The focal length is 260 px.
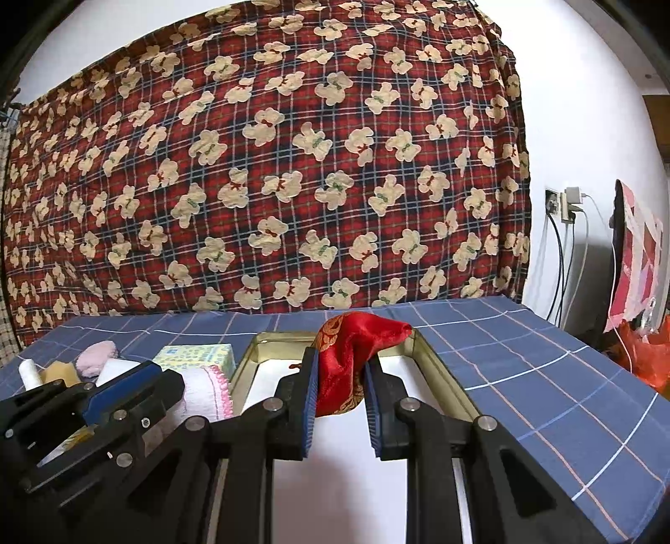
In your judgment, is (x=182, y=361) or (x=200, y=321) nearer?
(x=182, y=361)

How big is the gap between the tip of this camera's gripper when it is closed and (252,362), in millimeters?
172

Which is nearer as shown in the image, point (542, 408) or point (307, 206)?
point (542, 408)

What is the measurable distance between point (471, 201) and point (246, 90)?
52.4 centimetres

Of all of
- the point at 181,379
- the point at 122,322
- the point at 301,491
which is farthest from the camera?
the point at 122,322

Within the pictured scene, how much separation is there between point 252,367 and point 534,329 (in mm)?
469

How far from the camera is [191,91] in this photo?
34.8 cm

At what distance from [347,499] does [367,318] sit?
0.459ft

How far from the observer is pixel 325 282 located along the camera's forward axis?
1.676ft

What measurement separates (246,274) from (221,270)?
0.051 meters

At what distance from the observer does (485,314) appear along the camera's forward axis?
45.7 centimetres

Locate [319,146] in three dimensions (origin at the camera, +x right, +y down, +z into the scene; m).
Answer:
(-0.034, -0.261, 0.422)

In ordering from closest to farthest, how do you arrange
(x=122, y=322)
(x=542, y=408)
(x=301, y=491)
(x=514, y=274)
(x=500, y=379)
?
(x=301, y=491), (x=542, y=408), (x=500, y=379), (x=122, y=322), (x=514, y=274)

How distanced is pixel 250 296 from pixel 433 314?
1.191 ft

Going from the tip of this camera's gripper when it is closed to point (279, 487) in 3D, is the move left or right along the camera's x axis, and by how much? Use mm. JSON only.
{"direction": "left", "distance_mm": 46}

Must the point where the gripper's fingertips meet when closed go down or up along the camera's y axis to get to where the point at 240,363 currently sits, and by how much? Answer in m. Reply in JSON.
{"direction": "down", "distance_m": 0.036}

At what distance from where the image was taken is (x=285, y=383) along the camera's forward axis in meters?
0.097

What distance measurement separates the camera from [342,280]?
20.25 inches

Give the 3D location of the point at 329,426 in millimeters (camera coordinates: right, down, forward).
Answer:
(-8, 126, 212)

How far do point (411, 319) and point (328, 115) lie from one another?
413 mm

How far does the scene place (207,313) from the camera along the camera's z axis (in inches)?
18.60

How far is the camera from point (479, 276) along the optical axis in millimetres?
548

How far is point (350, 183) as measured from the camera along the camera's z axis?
0.454 metres

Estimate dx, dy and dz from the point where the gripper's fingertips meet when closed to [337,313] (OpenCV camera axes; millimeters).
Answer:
(-2, 12, 367)

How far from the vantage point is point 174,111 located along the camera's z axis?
348 mm

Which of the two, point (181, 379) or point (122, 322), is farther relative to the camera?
point (122, 322)

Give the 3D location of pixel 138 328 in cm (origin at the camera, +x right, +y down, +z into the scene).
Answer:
(-40.1, 8.0, 39.7)
